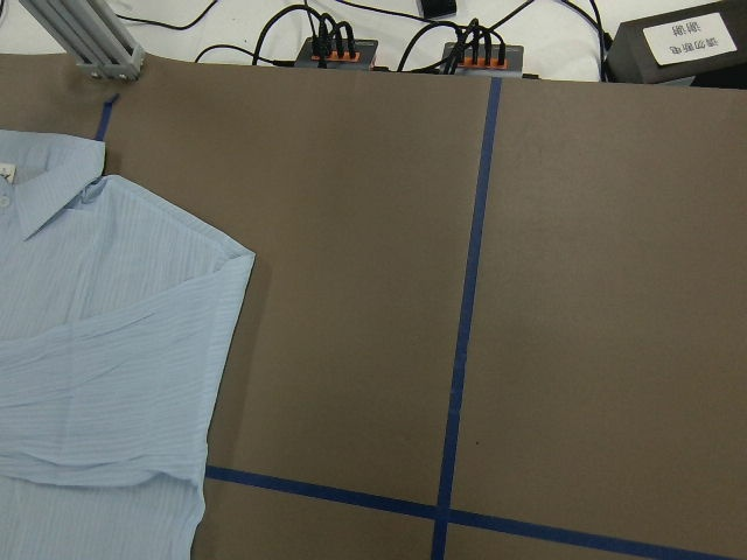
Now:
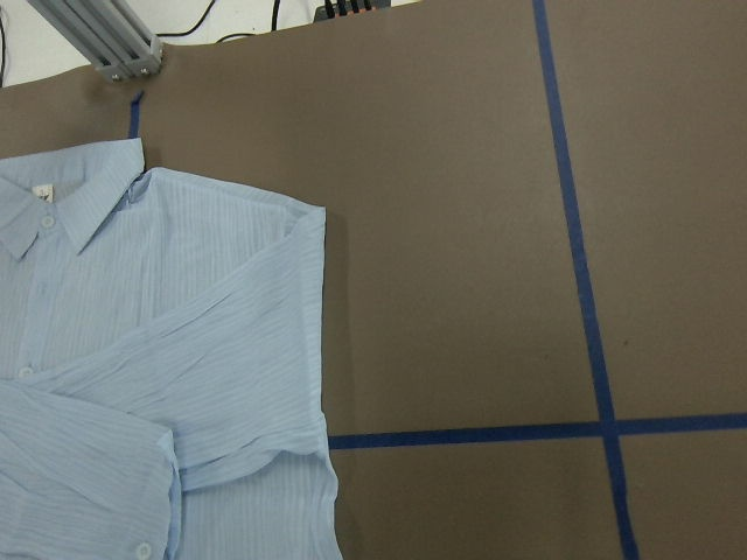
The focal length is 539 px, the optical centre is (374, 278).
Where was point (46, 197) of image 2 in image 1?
[6, 177]
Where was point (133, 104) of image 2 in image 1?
[106, 105]
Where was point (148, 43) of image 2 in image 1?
[130, 52]
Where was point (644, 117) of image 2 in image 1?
[552, 240]
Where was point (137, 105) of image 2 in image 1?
[109, 107]
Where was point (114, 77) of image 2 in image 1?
[94, 75]
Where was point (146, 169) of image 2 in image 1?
[103, 174]
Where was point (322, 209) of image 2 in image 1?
[252, 255]
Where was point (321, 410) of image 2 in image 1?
[206, 441]
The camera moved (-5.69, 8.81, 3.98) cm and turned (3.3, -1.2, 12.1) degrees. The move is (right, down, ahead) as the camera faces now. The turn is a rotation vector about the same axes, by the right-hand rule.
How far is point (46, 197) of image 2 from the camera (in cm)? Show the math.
Match in image 1: (6, 177)
Lens distortion: small
With the camera's turn undone = (6, 177) rotated by (-3.3, 1.2, -12.1) degrees = (15, 286)
Parallax in y = 286 - 197 = 89 px
Pixels from centre = 286 - 278 = 8 px
Depth = (focal length × move down - pixels from centre × move ahead) / parallax = (539 × 8.81 - 8 × 3.98) / 89 = (4748.59 - 31.84) / 89 = 4716.75 / 89 = 53.0 cm
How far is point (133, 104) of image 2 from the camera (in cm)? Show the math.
Match in image 1: (106, 105)
Lens distortion: small
With the camera's turn undone = (106, 105) rotated by (-3.3, 1.2, -12.1) degrees = (97, 197)
Parallax in y = 197 - 104 = 93 px
Pixels from centre = 197 - 278 = -81 px
Depth = (focal length × move down - pixels from centre × move ahead) / parallax = (539 × 8.81 - (-81) × 3.98) / 93 = (4748.59 - (-322.38)) / 93 = 5070.97 / 93 = 54.5 cm
